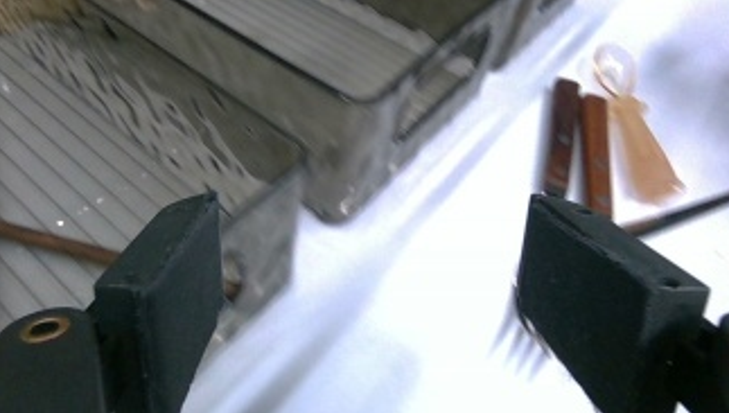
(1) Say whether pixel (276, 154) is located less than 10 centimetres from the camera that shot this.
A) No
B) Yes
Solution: A
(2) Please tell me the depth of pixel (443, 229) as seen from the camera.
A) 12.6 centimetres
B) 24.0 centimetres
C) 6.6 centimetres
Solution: B
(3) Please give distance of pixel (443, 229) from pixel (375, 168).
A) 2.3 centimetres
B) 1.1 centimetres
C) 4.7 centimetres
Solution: C
